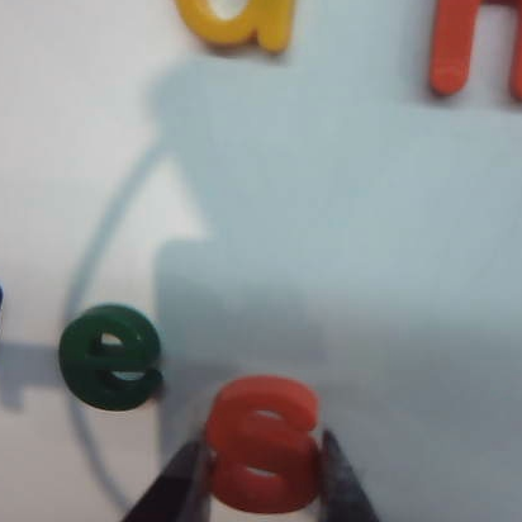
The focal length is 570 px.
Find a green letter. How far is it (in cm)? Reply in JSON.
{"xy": [89, 360], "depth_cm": 13.1}
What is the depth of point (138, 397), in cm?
13.2
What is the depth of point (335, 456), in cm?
8.8
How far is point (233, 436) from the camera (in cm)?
9.5
